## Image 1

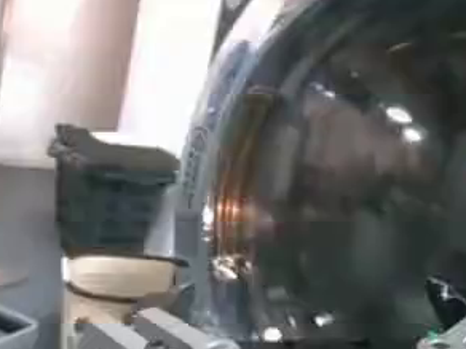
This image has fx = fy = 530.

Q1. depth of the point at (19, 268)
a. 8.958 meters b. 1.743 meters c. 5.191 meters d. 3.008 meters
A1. b.

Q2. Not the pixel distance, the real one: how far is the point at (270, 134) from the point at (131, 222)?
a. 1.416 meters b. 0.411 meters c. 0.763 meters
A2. a.

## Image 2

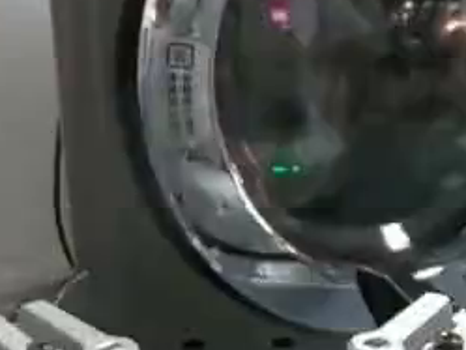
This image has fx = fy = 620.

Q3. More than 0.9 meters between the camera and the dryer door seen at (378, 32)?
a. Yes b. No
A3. b.

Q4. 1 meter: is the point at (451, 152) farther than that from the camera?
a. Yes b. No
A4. b.

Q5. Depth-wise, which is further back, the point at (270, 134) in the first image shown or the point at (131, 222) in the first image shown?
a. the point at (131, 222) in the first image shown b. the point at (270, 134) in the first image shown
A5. a.

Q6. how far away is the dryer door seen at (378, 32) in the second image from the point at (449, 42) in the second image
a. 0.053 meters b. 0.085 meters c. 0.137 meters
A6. b.

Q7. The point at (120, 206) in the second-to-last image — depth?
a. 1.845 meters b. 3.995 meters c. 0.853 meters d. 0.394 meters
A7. a.

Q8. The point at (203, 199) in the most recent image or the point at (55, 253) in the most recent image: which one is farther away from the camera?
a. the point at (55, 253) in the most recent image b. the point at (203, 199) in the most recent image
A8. a.

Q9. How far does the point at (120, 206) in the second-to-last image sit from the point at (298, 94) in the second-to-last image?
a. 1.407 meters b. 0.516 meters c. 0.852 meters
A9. a.

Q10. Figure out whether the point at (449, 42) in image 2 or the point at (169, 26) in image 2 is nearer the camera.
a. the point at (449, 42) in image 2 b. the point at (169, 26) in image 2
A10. b.

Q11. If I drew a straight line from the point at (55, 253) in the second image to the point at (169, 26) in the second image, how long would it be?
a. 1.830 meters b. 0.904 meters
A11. b.

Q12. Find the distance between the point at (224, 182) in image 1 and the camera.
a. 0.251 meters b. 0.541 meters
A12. b.

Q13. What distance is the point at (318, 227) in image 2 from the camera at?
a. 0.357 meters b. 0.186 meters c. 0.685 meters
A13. c.

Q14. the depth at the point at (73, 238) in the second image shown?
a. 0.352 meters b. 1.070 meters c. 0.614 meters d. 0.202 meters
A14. c.

